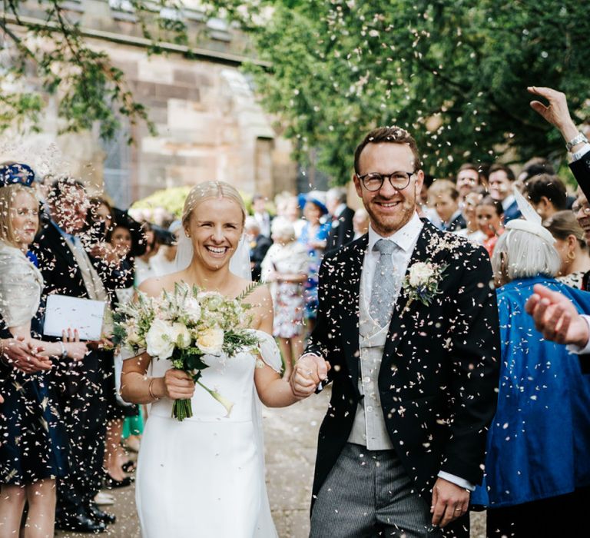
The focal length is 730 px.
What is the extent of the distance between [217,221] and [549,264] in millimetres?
1701

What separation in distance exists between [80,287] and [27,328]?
95cm

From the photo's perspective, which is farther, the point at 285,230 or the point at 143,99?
the point at 143,99

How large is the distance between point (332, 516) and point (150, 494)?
2.97 ft

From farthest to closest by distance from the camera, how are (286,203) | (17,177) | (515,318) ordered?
1. (286,203)
2. (17,177)
3. (515,318)

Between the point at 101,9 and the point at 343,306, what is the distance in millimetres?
18995

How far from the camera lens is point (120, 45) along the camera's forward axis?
20078 mm

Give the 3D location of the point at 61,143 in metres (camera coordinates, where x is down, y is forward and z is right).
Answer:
(-3.12, 18.03, -5.79)

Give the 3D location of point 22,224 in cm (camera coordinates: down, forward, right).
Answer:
(-26, 424, -159)

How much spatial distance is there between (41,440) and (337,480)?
2.01m

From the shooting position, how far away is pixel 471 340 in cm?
294

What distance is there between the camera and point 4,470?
409 cm

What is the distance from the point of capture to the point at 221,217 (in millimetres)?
3590

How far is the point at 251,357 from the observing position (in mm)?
3643

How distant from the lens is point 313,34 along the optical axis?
1147cm

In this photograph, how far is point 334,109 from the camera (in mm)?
11953

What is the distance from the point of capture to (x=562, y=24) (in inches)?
296

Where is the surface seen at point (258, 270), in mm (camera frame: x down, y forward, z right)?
(29, 10797, -543)

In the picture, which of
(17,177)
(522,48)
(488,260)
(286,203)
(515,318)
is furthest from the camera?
(286,203)

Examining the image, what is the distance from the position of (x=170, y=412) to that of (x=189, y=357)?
46 cm

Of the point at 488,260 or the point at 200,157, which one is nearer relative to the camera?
the point at 488,260

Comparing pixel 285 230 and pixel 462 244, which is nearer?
pixel 462 244

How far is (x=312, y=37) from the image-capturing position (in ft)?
38.4
